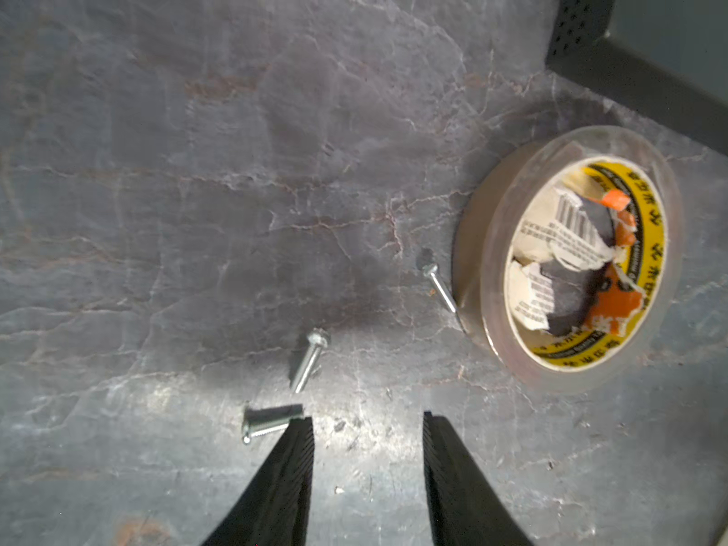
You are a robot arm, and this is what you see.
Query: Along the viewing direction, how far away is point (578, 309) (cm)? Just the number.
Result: 14.8
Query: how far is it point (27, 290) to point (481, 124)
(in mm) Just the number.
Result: 161
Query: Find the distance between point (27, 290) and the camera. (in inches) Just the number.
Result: 3.6
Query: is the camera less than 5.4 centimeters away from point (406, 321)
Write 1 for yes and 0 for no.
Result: 0
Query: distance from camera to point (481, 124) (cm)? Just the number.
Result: 11.8
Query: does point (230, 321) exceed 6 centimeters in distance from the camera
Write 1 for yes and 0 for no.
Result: 1
